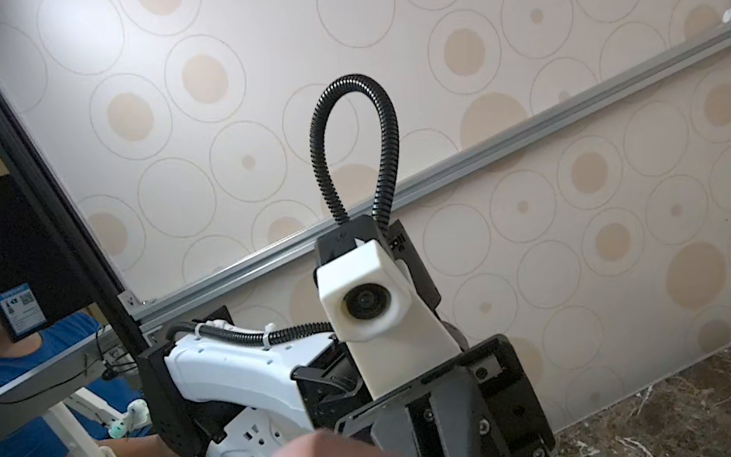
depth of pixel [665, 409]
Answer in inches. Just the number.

26.6

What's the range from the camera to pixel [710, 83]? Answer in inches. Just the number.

28.6

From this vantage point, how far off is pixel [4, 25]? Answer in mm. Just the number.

759

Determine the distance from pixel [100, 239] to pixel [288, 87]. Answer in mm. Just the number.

330

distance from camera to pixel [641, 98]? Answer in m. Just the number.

0.736

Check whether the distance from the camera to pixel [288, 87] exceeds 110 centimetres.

no

